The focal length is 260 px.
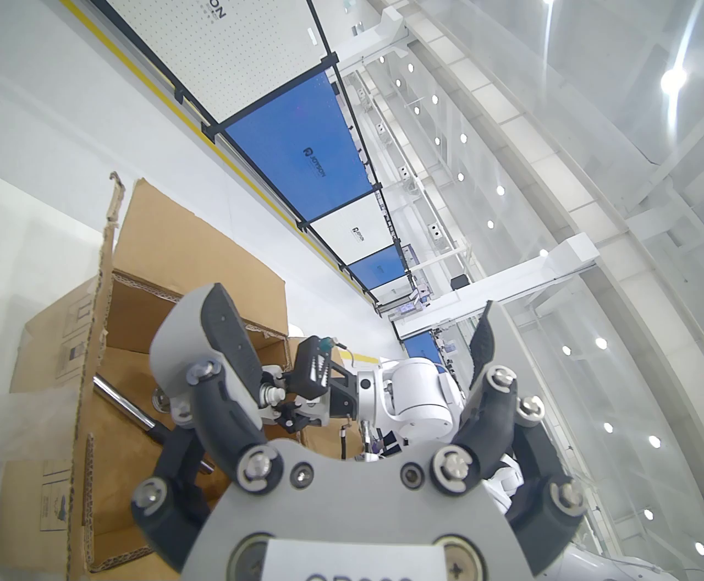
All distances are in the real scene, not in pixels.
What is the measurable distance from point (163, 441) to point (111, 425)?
0.070 meters

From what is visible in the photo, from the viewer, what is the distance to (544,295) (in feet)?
20.665

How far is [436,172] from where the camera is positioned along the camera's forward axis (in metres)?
7.487

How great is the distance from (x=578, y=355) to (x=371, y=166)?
6.524m

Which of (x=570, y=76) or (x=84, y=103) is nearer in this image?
(x=84, y=103)

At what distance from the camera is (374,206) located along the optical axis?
3.407 metres

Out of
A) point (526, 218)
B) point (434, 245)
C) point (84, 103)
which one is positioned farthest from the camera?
point (434, 245)

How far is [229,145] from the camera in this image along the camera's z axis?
88.03 inches

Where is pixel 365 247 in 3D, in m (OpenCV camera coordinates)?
(0.115, -0.688, 4.141)

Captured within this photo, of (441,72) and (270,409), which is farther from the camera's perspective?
(441,72)

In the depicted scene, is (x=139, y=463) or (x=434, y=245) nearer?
(x=139, y=463)

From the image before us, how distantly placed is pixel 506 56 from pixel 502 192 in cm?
269.0

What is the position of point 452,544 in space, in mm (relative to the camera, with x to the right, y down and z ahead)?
(18, 49, 48)

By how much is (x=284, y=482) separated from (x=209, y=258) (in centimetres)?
36.4

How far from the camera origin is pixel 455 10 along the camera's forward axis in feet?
17.446

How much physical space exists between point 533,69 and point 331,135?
496.6cm

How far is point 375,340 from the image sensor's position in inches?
192.77

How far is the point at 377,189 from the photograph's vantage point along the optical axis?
3.170 meters

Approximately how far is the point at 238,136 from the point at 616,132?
18.601 ft

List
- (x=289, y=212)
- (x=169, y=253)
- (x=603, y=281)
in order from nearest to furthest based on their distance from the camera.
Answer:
1. (x=169, y=253)
2. (x=289, y=212)
3. (x=603, y=281)

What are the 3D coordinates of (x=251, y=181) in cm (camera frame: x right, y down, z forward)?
(-102.4, -104.2, 246.6)

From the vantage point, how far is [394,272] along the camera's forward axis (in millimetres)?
5094

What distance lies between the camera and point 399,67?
7132 mm
